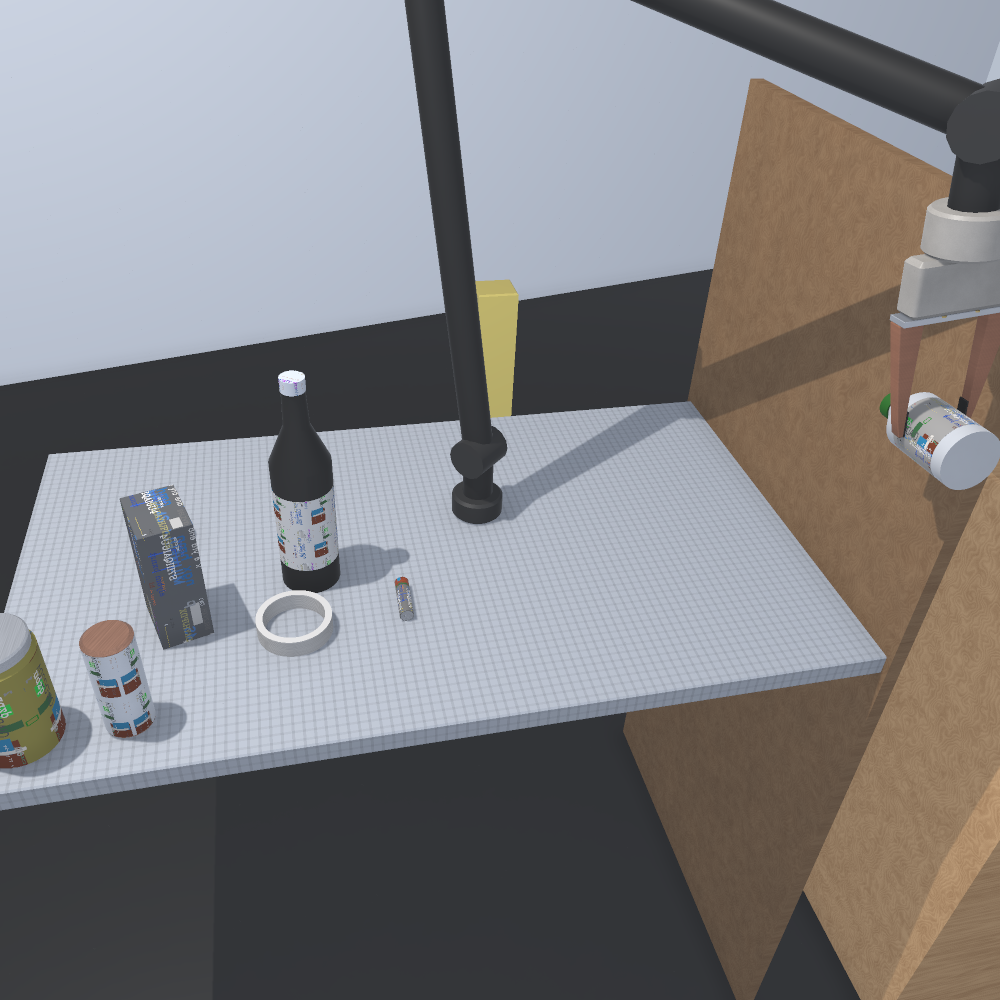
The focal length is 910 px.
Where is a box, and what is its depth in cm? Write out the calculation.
Location: (168, 565)
Edges: (150, 490), (188, 641)
Size in pixels = sqrt((188 - 150)**2 + (641 - 490)**2) = 156 px
Actual size ~ 19.1 cm
Depth = focal length * actual size / size in pixels = 910 * 19.1 / 156 = 111.4 cm
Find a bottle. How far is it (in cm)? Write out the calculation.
Location: (303, 495)
Edges: (271, 484), (332, 479)
Size in pixels = sqrt((332 - 271)**2 + (484 - 479)**2) = 61 px
Actual size ~ 7.4 cm
Depth = focal length * actual size / size in pixels = 910 * 7.4 / 61 = 110.4 cm
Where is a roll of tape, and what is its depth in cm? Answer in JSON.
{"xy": [300, 642], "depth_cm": 109.3}
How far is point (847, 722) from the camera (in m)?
1.253
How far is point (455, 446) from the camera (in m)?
1.270
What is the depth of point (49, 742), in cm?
96.6
